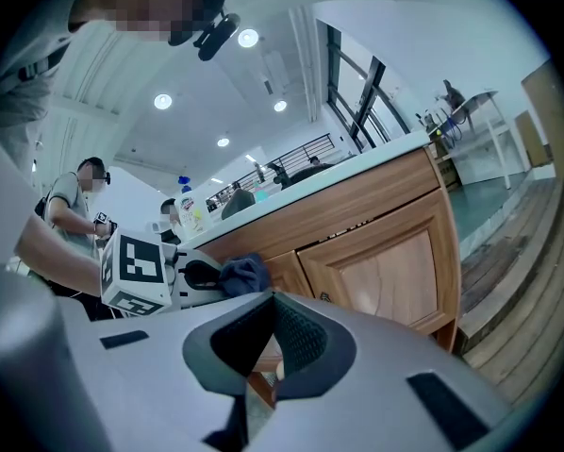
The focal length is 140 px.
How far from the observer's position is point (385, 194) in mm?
194

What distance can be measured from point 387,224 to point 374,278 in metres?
0.093

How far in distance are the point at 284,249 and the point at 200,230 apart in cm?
25.6

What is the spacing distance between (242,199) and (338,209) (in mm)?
927

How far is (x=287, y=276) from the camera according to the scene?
9.36 inches

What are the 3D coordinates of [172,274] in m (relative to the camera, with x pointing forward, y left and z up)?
(0.160, 0.150, -0.066)

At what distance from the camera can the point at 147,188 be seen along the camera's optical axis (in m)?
3.180

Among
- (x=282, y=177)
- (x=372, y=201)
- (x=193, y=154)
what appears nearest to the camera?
(x=372, y=201)

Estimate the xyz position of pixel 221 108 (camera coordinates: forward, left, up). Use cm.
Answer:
(362.6, 193.7, 380.0)

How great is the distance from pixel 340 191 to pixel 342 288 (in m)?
0.159

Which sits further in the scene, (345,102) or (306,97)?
(306,97)

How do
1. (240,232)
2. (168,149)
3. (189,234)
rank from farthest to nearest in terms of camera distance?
(168,149) > (189,234) > (240,232)

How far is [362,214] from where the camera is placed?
204 mm

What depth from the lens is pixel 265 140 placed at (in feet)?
19.090

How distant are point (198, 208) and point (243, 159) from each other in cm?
647.2

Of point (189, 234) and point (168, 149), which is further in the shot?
point (168, 149)

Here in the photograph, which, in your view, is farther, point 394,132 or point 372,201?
point 394,132

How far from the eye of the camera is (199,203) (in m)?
0.367

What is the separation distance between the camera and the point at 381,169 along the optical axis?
0.191m

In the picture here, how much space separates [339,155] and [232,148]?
4548 millimetres

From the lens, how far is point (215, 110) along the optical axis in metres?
3.594

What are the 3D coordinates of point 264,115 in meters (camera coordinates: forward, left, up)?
(4.649, 0.638, 4.234)

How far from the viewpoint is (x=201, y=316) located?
0.062 metres
